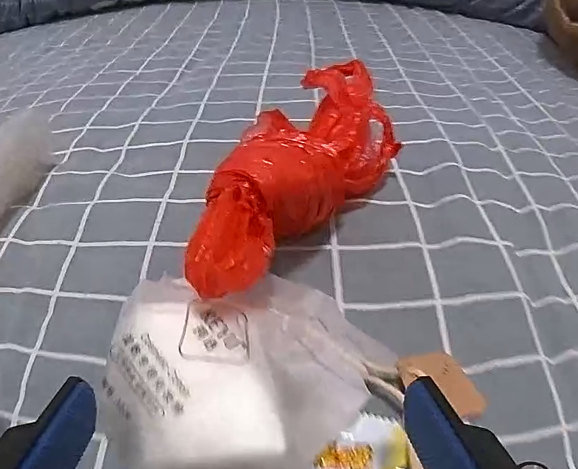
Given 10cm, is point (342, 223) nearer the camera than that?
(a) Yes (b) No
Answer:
b
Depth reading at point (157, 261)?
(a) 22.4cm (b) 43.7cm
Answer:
a
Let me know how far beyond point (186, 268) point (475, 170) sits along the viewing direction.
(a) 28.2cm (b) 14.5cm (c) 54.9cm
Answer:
b
